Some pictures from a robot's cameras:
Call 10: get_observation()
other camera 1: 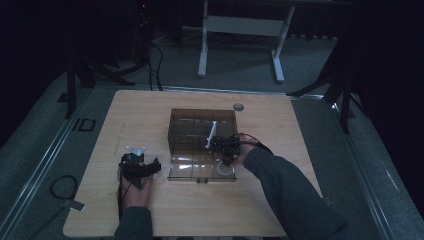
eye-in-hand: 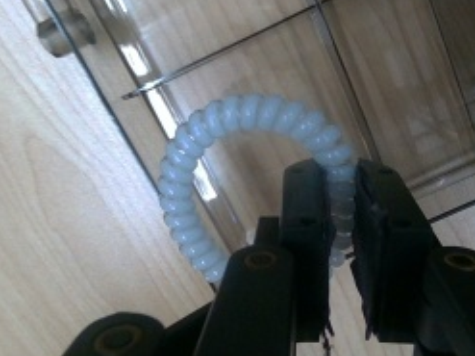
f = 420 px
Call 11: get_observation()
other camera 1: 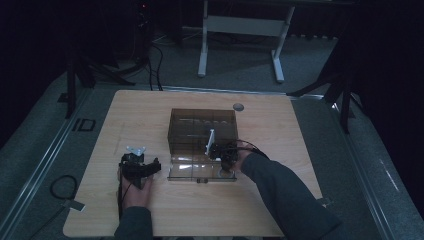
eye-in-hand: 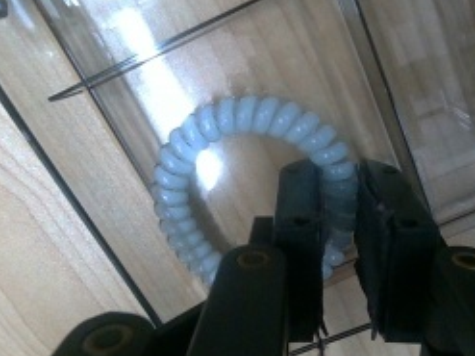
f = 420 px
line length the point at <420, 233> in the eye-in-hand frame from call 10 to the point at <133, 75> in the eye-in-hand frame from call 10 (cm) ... 10.9
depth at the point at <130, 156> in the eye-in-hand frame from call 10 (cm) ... 15.4
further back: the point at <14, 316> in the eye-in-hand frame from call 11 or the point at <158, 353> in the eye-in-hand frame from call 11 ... point at <14, 316> in the eye-in-hand frame from call 11
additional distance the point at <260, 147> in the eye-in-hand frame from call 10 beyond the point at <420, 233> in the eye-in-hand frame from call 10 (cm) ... 7.8
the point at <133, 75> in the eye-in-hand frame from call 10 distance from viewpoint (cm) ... 14.6
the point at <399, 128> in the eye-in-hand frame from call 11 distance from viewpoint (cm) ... 10.5
